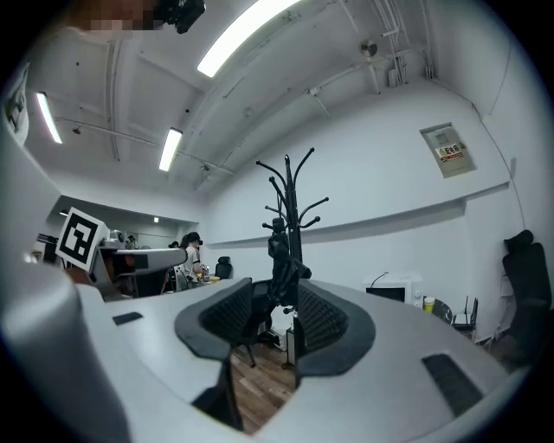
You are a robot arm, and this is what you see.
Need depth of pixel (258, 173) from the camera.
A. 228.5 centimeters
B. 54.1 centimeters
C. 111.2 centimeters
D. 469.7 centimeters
A
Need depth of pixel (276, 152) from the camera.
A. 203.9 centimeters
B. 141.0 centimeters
A
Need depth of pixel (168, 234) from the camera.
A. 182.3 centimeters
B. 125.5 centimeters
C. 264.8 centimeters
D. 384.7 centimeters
D
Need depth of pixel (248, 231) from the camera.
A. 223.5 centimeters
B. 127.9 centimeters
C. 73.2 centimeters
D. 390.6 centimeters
A
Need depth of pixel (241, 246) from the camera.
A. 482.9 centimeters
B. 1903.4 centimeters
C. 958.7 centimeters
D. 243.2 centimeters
D
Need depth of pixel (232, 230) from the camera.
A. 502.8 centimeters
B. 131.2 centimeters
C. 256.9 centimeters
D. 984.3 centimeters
C
